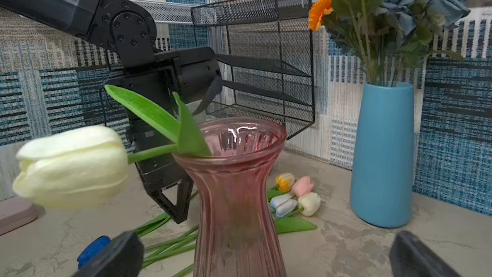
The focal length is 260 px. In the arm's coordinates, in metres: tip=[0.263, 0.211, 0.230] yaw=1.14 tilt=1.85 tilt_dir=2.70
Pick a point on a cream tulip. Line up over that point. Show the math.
Cream tulip: at (73, 163)
Going straight down, the gripper lands: below the picture
Offset right in the picture ≈ -0.082 m
Offset up in the picture ≈ 0.024 m
Picture right, in the arm's axes = (cos(yaw), sin(yaw)) = (cos(1.14), sin(1.14)) = (0.418, 0.909)
Picture up, in the arm's axes = (-sin(yaw), cos(yaw)) = (-0.909, 0.418)
Move = offset right × picture right + offset up × picture up = -0.082 × (0.418, 0.909) + 0.024 × (-0.909, 0.418) = (-0.056, -0.065) m
New position = tip + move = (0.263, 0.211) + (-0.056, -0.065) = (0.207, 0.146) m
Distance to move = √((-0.056)² + (-0.065)²) = 0.086 m
Lined up before moving (within 0.02 m)? 0.086 ≥ 0.02, so no
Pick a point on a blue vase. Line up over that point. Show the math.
Blue vase: at (384, 139)
Going straight down, the gripper lands: below the picture
Offset right in the picture ≈ 0.185 m
Offset up in the picture ≈ 0.295 m
Picture right, in the arm's axes = (cos(yaw), sin(yaw)) = (cos(1.14), sin(1.14)) = (0.418, 0.909)
Picture up, in the arm's axes = (-sin(yaw), cos(yaw)) = (-0.909, 0.418)
Move = offset right × picture right + offset up × picture up = 0.185 × (0.418, 0.909) + 0.295 × (-0.909, 0.418) = (-0.191, 0.291) m
New position = tip + move = (0.263, 0.211) + (-0.191, 0.291) = (0.072, 0.502) m
Distance to move = √((-0.191)² + 0.291²) = 0.348 m
Lined up before moving (within 0.02 m)? 0.348 ≥ 0.02, so no
